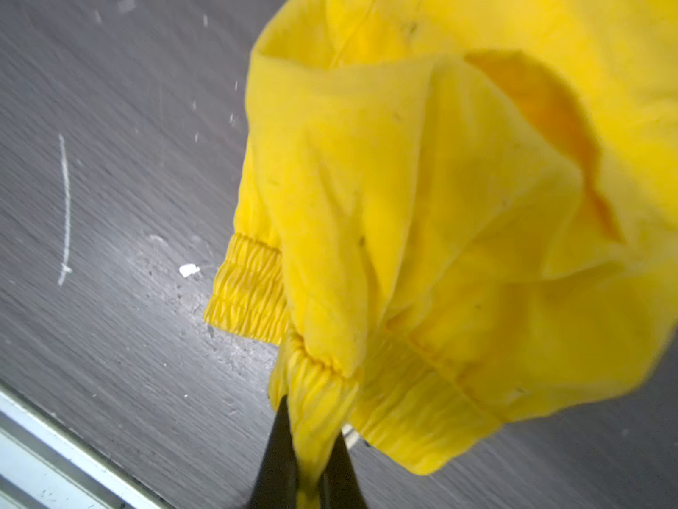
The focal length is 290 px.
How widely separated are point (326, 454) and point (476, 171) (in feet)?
0.43

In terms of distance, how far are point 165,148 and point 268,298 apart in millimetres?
98

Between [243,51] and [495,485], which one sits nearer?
[243,51]

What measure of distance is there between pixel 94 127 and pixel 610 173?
0.28 m

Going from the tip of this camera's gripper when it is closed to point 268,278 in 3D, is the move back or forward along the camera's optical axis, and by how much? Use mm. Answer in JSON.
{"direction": "forward", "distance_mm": 50}

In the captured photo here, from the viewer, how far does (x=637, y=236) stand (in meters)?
0.16

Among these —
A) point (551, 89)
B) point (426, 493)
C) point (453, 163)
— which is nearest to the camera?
point (453, 163)

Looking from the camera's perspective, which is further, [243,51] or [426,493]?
[426,493]

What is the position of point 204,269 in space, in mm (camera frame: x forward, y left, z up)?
(160, 78, -8)

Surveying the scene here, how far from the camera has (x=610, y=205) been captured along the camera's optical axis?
0.16 m

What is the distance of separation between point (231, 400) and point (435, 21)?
0.23 metres

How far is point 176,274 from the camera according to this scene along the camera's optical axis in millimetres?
159

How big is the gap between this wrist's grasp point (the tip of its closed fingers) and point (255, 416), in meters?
0.10

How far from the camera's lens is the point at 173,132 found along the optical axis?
0.15 metres

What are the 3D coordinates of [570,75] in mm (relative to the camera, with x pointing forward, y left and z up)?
(164, -124, 90)

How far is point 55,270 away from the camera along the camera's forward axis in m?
0.15

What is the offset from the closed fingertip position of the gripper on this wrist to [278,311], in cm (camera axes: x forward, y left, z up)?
(5.3, 2.5, 2.4)

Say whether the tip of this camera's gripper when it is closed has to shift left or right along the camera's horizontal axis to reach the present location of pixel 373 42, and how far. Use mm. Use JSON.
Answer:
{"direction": "right", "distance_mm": 25}

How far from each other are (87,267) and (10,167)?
6.3cm

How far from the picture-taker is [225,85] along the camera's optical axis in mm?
155

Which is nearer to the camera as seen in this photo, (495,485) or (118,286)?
(118,286)

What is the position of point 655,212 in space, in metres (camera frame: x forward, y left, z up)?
(0.168, -0.172, 0.021)

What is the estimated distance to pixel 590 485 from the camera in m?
0.20

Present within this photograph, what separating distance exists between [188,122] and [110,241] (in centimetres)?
7.6

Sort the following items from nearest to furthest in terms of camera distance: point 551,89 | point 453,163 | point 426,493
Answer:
point 453,163 → point 551,89 → point 426,493

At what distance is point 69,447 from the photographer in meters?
0.16

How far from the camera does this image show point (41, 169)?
0.476 ft
